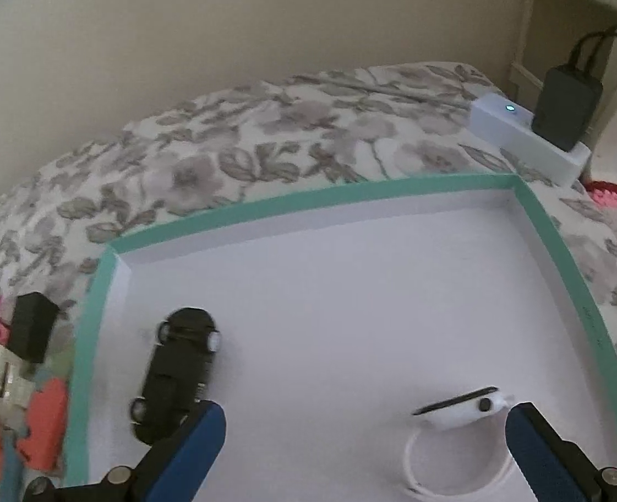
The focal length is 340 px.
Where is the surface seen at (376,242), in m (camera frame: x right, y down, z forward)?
(0.041, -0.006, 0.205)

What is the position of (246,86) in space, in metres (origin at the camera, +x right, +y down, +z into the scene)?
(-0.086, -0.216, 0.403)

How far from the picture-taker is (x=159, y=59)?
0.394 meters

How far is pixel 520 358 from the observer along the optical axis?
0.144 meters

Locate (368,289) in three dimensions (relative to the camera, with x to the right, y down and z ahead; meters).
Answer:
(0.033, 0.021, 0.185)

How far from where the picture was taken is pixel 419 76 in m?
0.361

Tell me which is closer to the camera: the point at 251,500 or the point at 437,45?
the point at 251,500

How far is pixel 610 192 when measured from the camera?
218 millimetres

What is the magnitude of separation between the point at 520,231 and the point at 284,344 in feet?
0.547

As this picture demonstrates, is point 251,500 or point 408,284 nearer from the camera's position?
point 251,500

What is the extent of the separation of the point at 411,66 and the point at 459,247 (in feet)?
1.023

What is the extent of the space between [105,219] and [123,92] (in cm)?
26.4

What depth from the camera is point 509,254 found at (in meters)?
0.185

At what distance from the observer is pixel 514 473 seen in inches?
4.30

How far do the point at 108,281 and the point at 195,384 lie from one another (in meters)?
0.114

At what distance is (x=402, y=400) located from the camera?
0.473 ft

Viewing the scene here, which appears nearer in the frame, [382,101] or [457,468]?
[457,468]

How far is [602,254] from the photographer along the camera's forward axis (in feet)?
0.572

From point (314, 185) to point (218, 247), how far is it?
0.276 feet

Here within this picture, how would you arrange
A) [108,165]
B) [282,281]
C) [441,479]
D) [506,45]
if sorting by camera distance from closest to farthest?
[441,479] → [282,281] → [108,165] → [506,45]

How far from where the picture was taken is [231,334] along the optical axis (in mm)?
182

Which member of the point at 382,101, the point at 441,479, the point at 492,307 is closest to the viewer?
the point at 441,479

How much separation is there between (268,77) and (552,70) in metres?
0.361
